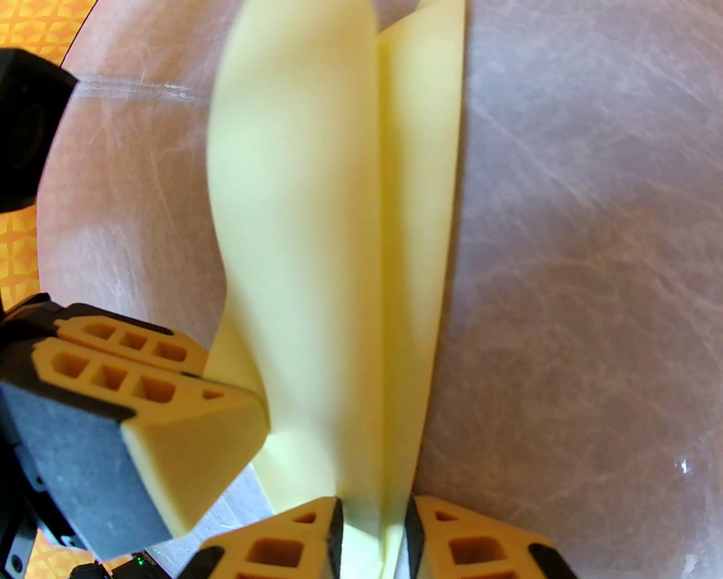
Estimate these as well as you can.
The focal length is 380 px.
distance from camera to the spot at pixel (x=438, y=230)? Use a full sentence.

The spot at pixel (x=438, y=230) is at a depth of 0.072 m.

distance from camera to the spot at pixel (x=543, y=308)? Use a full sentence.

The spot at pixel (x=543, y=308) is at a depth of 0.064 m.

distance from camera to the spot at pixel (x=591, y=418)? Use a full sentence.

The spot at pixel (x=591, y=418) is at a depth of 0.061 m.

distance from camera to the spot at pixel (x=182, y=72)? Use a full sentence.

The spot at pixel (x=182, y=72) is at a depth of 0.115 m.

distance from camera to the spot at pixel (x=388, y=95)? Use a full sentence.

The spot at pixel (x=388, y=95) is at a depth of 0.071 m.

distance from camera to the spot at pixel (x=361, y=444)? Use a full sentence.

The spot at pixel (x=361, y=444) is at a depth of 0.091 m.

